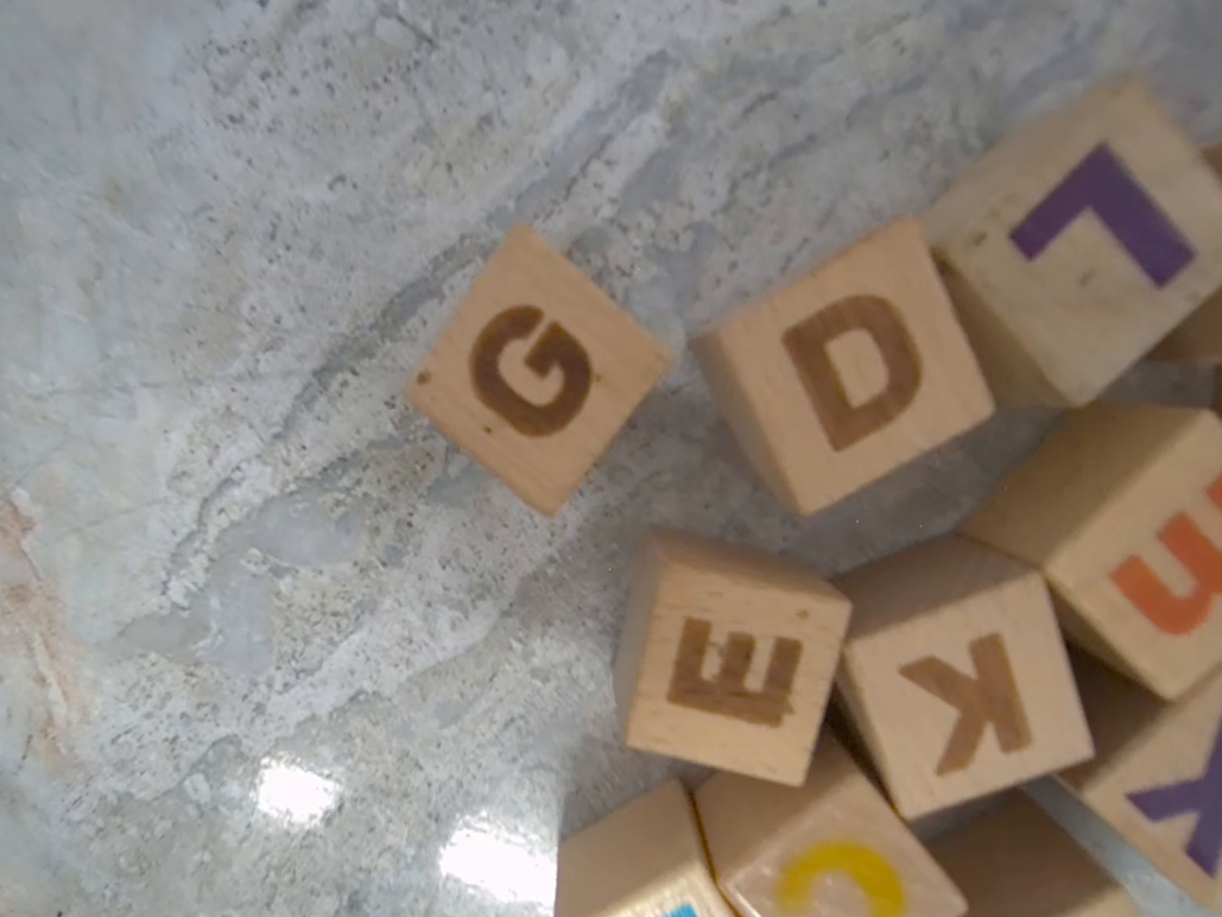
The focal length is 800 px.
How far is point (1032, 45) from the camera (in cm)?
12.9
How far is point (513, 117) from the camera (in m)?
0.14
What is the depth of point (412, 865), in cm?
17.1
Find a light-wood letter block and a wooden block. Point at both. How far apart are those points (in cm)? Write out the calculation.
Light-wood letter block: pixel (1095, 228), depth ≈ 10.7 cm
Wooden block: pixel (540, 367), depth ≈ 11.9 cm
Offset in the image plane ≈ 7.6 cm
Depth offset = 11.9 - 10.7 = 1.2 cm
Total distance = √(offset in the image plane² + depth offset²) = √(7.6² + 1.2²) = 7.7 cm
